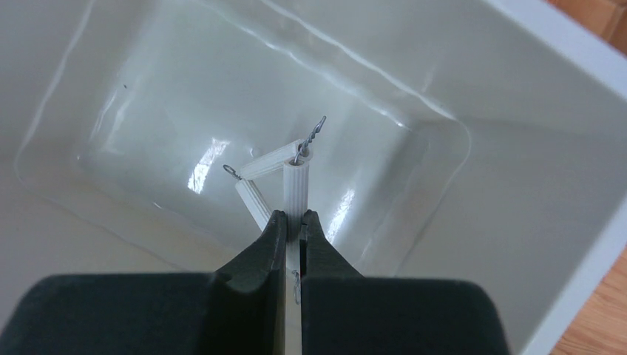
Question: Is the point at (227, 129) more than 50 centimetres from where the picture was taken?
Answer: No.

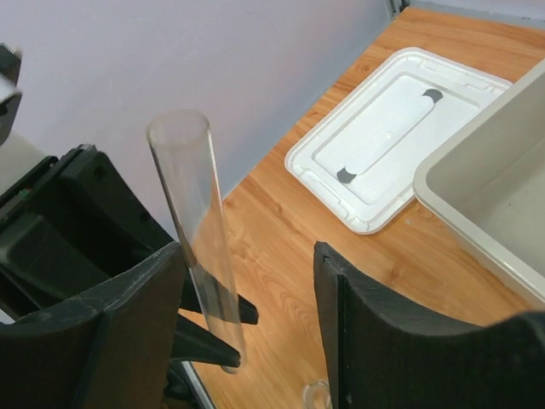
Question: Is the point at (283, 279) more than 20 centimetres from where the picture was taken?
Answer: Yes.

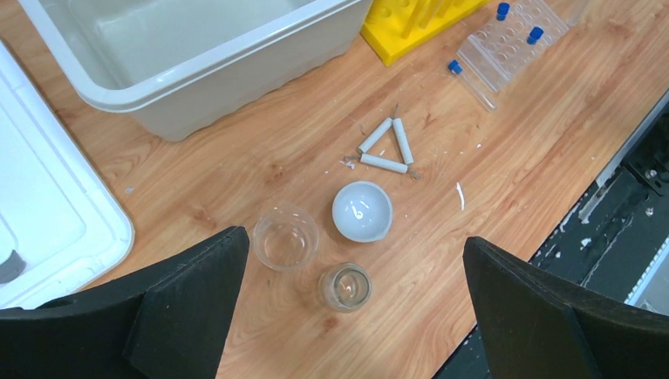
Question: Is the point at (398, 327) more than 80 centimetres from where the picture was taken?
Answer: No.

